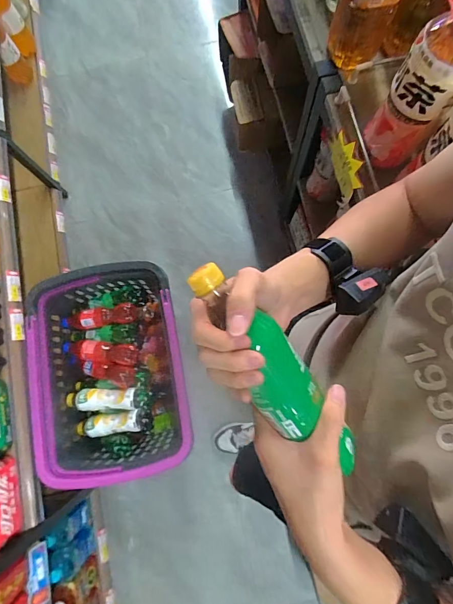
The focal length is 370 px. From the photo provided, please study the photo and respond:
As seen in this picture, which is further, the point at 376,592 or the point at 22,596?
the point at 22,596

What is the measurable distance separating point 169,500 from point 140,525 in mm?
128

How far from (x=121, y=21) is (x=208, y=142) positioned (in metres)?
0.784

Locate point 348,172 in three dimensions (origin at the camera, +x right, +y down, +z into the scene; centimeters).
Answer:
(25.4, -27.4, 74.4)

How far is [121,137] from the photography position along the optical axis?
5.668 ft

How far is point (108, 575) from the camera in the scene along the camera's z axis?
1356 mm

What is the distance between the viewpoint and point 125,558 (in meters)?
1.397

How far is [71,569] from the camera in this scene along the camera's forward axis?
3.910 ft

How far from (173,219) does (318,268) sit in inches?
52.71

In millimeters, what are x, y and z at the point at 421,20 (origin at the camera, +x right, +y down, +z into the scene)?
(386, -559, 681)

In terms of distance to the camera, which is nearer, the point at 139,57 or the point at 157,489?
the point at 157,489

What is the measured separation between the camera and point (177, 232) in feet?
5.382

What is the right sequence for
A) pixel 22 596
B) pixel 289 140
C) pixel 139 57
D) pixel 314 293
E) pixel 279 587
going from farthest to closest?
pixel 139 57 > pixel 279 587 > pixel 289 140 > pixel 22 596 > pixel 314 293

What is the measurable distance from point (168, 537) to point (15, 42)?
6.859 feet

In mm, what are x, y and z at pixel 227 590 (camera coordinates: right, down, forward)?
(4, 1046, 1449)

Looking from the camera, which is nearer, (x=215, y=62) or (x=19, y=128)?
(x=19, y=128)

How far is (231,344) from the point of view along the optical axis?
312 millimetres

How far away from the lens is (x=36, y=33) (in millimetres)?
1647

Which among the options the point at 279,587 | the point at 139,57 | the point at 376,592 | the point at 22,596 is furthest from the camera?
the point at 139,57

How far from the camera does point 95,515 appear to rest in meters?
1.331

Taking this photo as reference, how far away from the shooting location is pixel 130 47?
5.812ft

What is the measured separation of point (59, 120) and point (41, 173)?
411 millimetres

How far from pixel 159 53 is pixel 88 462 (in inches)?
74.65
